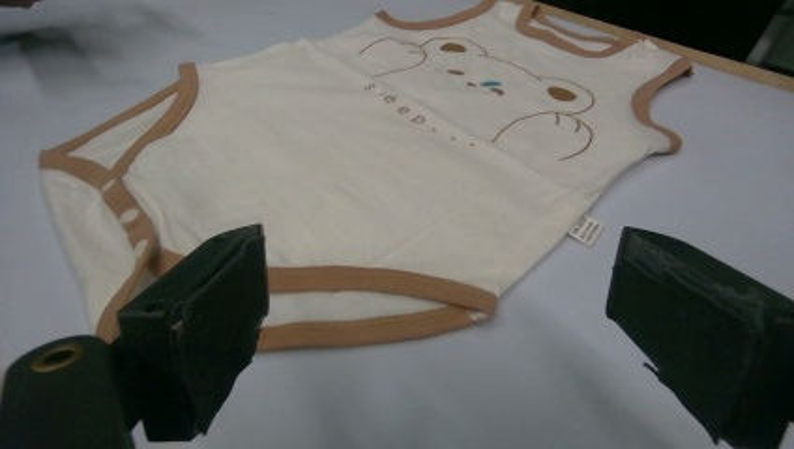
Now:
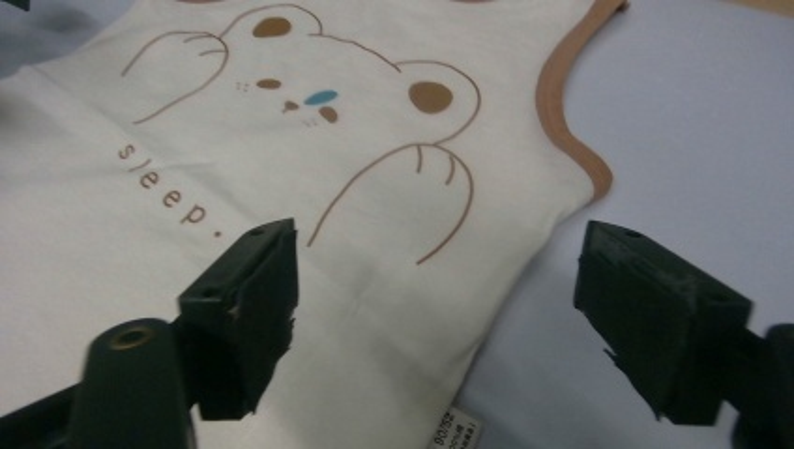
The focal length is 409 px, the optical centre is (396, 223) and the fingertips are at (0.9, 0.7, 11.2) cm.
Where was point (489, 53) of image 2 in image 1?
[599, 81]
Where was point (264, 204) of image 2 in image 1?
[462, 121]
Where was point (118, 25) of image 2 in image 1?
[356, 29]
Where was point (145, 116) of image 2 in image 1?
[378, 73]
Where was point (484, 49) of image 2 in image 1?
[595, 78]
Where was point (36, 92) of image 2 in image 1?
[309, 52]
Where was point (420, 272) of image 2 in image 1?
[560, 163]
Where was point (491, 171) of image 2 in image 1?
[603, 130]
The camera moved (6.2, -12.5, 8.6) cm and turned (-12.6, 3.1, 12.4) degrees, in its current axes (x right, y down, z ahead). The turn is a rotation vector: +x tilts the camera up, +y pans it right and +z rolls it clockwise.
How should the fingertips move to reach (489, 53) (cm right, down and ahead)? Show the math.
Same point in image 1: (599, 81)
Lens distortion: small
With the camera's turn undone = (599, 81) rotated by (12.6, -3.1, -12.4) degrees = (546, -68)
Shift in y = -68 − 53 = -121 px
Pixels from centre = -68 − 223 = -291 px
Depth = (focal length × move down − pixels from centre × move ahead) / shift = (409 × (-12.5) − (-291) × 8.6) / (-121) = (-5112.5 − (-2502.6)) / (-121) = -2609.9 / (-121) = 21.6 cm
Right of the camera ≈ 5.0 cm
Down from the camera ≈ -9.1 cm
From the fingertips = (right, down, depth) − fingertips = (5.0, -9.1, 21.6) − (0.9, 0.7, 11.2) = (4.1, -9.8, 10.4) cm
Would closing now pinch that exact spot? no
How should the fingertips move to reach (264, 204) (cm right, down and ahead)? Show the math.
Same point in image 1: (462, 121)
Lens distortion: small
With the camera's turn undone = (462, 121) rotated by (12.6, -3.1, -12.4) degrees = (409, 9)
Shift in y = 9 − 204 = -195 px
Pixels from centre = 9 − 223 = -214 px
Depth = (focal length × move down − pixels from centre × move ahead) / shift = (409 × (-12.5) − (-214) × 8.6) / (-195) = (-5112.5 − (-1840.4)) / (-195) = -3272.1 / (-195) = 16.8 cm
Right of the camera = (x − centre x) × depth / focal length = (264 − 396) × 16.8 / 409 = -5.4 cm
Down from the camera = (y − centre y) × depth / focal length = (204 − 223) × 16.8 / 409 = -0.8 cm
From the fingertips = (right, down, depth) − fingertips = (-5.4, -0.8, 16.8) − (0.9, 0.7, 11.2) = (-6.3, -1.5, 5.6) cm
Would closing now pinch that exact spot? no
